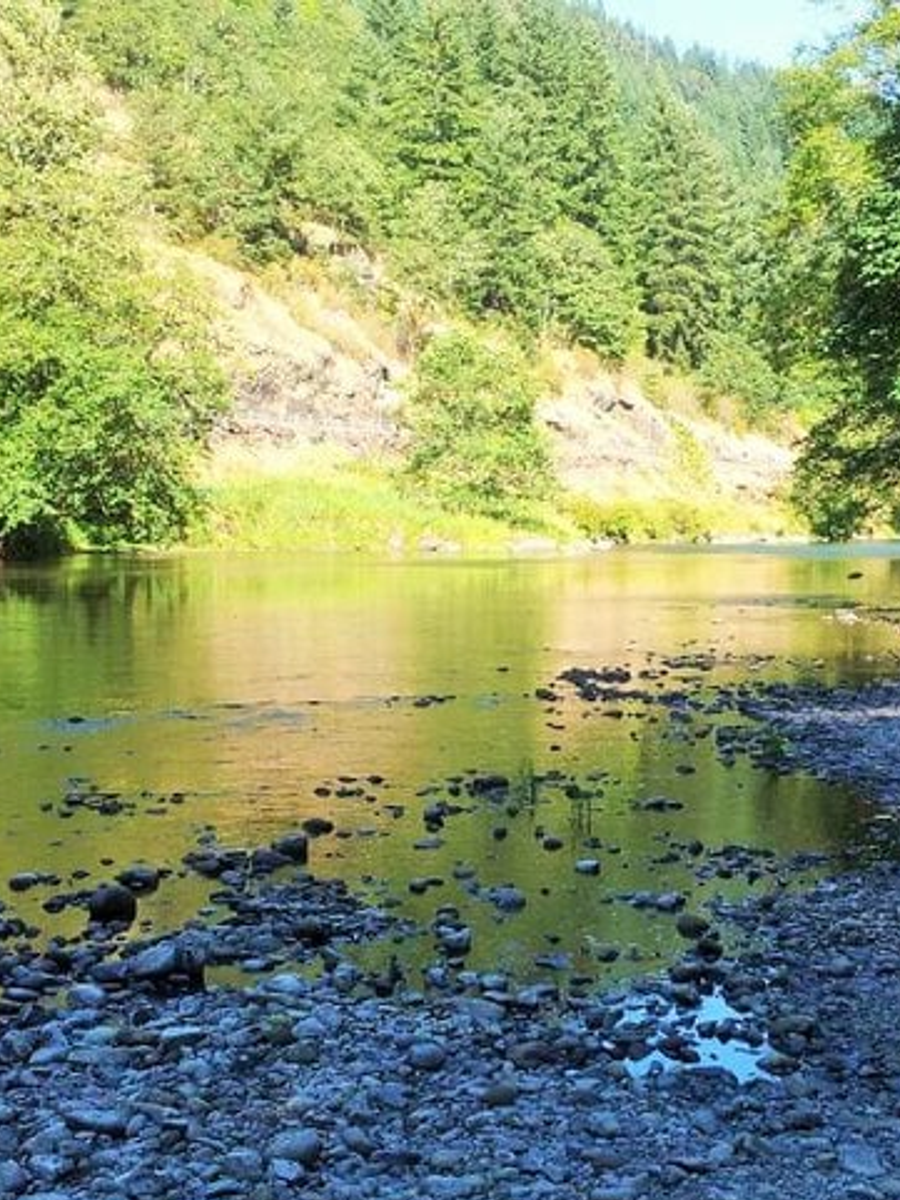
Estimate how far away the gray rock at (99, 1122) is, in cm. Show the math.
Endpoints: (63, 1115), (127, 1125)
Actual span ≈ 27.4 cm
Span in the image = √((127 - 63)² + (1125 - 1115)²) = 65 px
Focal length ≈ 1450 px
Depth = focal length · actual span / span in the image = 1450 · 27.4 / 65 = 611.2 cm
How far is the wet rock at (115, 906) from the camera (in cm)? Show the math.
Endpoints: (86, 903), (137, 903)
Actual span ≈ 33.2 cm
Span in the image = 137 - 86 = 51 px
Depth = focal length · actual span / span in the image = 1450 · 33.2 / 51 = 943.9 cm
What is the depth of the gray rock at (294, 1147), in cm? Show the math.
Endpoints: (270, 1147), (323, 1147)
Actual span ≈ 21.9 cm
Span in the image = 323 - 270 = 53 px
Depth = focal length · actual span / span in the image = 1450 · 21.9 / 53 = 599.2 cm
